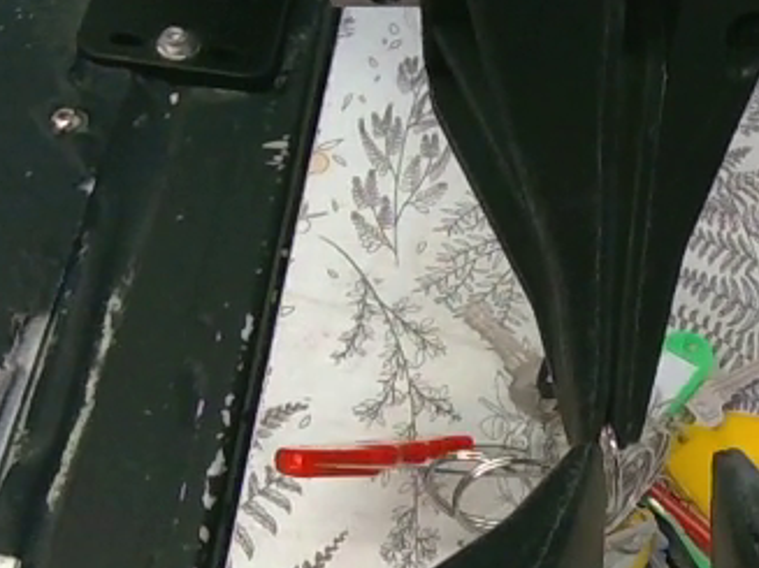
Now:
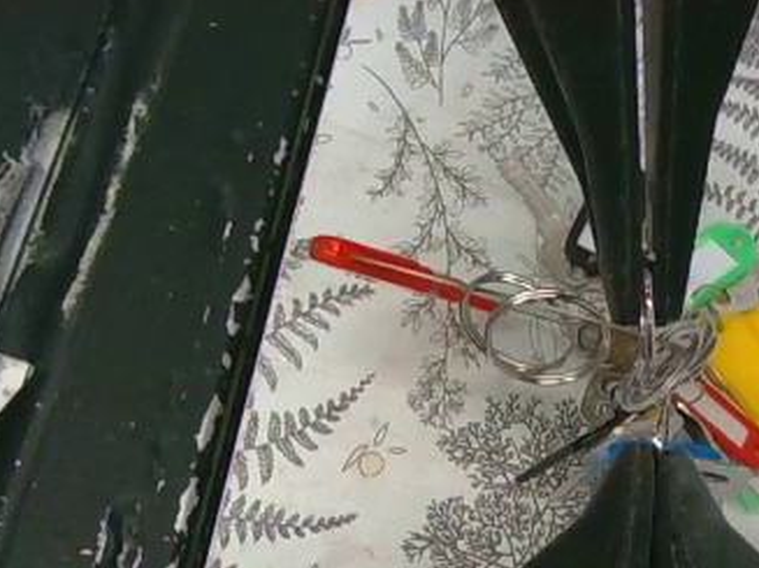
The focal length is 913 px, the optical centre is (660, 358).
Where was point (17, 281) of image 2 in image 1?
[3, 481]
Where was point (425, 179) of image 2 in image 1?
[386, 337]
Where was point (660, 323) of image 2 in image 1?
moved
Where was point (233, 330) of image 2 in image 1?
[209, 503]
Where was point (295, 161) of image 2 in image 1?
[263, 333]
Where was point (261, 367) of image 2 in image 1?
[237, 537]
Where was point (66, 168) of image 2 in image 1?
[47, 367]
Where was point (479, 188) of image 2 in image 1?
[437, 339]
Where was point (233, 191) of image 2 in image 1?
[204, 370]
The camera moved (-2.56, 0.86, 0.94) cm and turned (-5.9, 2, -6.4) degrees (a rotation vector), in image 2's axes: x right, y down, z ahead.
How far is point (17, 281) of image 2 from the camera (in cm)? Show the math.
In image 1: (3, 481)
Lens distortion: too large to triangulate
Depth ≈ 25.3 cm
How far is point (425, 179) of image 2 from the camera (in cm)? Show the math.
In image 1: (386, 337)
Lens distortion: small
With the camera's turn undone = (386, 337) rotated by (5.9, -2, 6.4) degrees = (358, 209)
Shift in x = 358 − 425 = -67 px
Pixels from centre = 358 − 660 = -302 px
Depth = (focal length × move right − pixels from centre × move ahead) / shift = (913 × (-2.56) − (-302) × 0.94) / (-67) = (-2337.28 − (-283.88)) / (-67) = -2053.4 / (-67) = 30.6 cm
